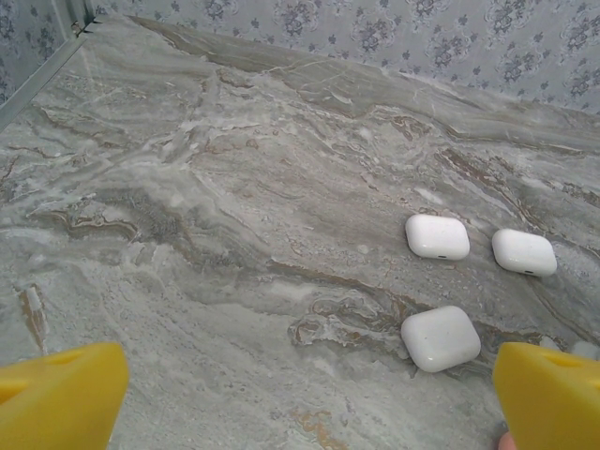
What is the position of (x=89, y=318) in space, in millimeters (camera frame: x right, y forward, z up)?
(-155, 262, -67)

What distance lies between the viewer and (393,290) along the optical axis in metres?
0.321

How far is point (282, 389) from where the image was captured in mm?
256

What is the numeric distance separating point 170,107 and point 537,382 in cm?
43.1

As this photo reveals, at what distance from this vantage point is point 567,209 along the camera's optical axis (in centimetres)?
42.9

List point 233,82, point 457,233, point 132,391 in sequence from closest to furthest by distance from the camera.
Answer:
point 132,391
point 457,233
point 233,82

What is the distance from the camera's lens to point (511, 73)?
571 millimetres

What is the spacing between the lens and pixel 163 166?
1.182 feet

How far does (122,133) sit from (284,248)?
0.213m

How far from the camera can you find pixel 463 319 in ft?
0.960

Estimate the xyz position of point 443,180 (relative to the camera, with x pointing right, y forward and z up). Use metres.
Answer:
(0.160, 0.422, 0.052)

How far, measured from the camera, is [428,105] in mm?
513

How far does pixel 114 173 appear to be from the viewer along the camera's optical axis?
345 millimetres

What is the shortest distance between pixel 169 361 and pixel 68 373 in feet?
0.655

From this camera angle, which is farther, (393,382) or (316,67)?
(316,67)

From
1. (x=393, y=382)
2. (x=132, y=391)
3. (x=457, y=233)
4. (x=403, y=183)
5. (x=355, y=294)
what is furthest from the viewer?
(x=403, y=183)

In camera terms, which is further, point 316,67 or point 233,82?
point 316,67

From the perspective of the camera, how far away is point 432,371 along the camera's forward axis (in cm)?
27.3

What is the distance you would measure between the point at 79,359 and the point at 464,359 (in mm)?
273

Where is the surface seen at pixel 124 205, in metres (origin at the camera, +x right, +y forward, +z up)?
(-0.160, 0.325, 0.018)

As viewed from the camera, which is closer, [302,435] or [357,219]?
[302,435]

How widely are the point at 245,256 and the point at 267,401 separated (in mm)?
118

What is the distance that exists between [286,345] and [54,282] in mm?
180
